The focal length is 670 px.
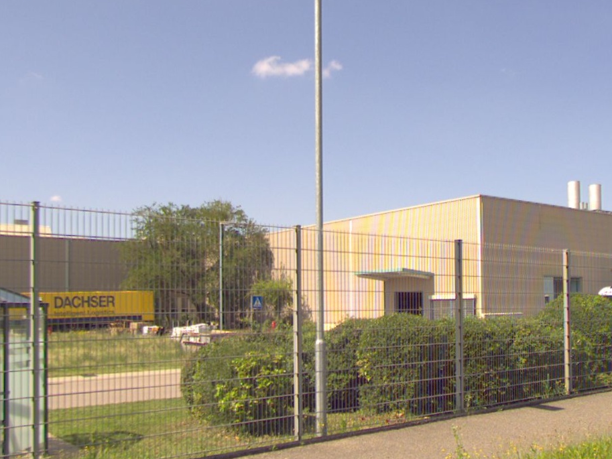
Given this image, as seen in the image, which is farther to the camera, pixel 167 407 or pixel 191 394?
pixel 167 407

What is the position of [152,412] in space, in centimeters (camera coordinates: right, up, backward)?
(-336, -387, -1445)

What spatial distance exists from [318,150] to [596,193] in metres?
78.8

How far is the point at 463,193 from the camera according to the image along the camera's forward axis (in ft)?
166

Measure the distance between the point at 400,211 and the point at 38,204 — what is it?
52.2 m

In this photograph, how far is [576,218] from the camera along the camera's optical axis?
56827 mm

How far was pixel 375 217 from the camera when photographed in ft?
194

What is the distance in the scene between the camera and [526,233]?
52283 millimetres

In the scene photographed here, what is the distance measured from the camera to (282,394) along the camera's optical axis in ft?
30.4

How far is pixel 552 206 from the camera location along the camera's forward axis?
179 feet

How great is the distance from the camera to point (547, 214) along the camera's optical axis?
2132 inches

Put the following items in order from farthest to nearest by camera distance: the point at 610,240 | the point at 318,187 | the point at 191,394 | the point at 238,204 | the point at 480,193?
the point at 238,204 → the point at 610,240 → the point at 480,193 → the point at 191,394 → the point at 318,187

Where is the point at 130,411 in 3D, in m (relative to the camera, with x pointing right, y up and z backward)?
(-3.89, -3.89, -14.61)

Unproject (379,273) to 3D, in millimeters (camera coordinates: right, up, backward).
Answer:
(6173, -3584, -55511)

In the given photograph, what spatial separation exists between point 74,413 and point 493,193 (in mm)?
40883

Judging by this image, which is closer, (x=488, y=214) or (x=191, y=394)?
(x=191, y=394)

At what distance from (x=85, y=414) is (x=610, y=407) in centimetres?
1092

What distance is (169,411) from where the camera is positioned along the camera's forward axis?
47.4 ft

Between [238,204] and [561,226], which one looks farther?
[238,204]

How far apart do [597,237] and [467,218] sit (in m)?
15.8

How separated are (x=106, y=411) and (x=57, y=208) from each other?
35.2ft

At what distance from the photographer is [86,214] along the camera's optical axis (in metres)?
5.33

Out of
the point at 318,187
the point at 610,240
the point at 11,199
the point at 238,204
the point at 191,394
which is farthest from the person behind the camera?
the point at 238,204
